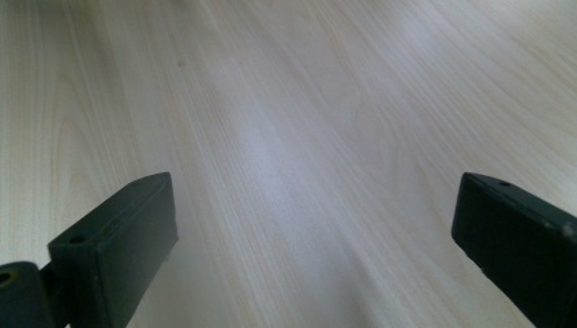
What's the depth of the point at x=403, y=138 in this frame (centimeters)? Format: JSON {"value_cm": 19.1}
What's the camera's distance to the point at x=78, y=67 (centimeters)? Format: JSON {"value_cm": 20.9}
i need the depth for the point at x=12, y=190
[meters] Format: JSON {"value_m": 0.164}
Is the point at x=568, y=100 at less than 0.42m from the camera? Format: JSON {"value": true}
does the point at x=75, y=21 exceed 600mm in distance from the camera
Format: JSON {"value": false}
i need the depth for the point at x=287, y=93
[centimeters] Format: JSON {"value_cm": 20.4}
